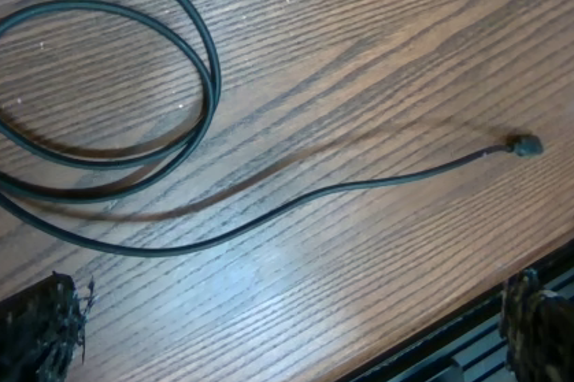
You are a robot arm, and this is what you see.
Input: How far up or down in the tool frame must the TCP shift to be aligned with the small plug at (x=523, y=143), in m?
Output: Move 0.050 metres down.
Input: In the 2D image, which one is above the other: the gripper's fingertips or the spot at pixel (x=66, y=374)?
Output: The gripper's fingertips appear above the spot at pixel (x=66, y=374) in the 2D image.
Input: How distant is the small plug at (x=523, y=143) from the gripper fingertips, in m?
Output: 0.234 metres in a straight line.
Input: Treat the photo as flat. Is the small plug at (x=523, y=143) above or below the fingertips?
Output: The small plug at (x=523, y=143) appears above the fingertips in the photo.
